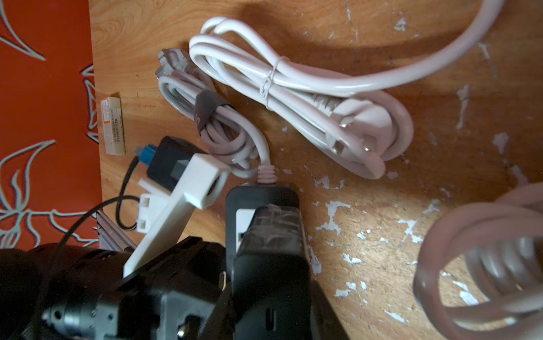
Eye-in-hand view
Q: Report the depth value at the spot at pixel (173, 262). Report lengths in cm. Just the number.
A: 14.6
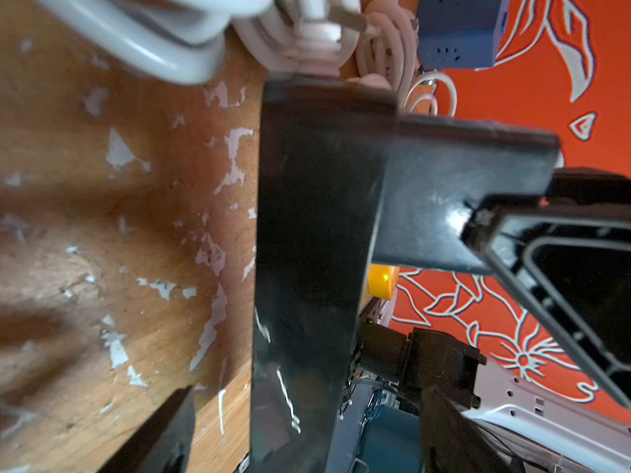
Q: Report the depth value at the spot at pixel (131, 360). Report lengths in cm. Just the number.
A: 10.8
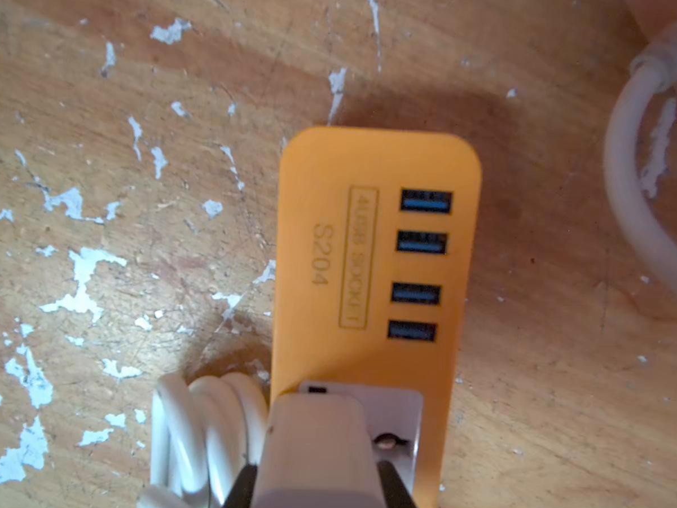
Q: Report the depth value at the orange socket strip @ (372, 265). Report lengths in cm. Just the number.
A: 9.7
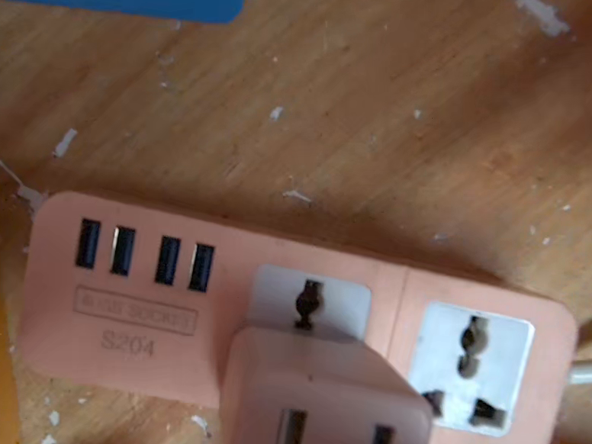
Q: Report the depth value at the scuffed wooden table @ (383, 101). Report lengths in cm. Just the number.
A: 17.3
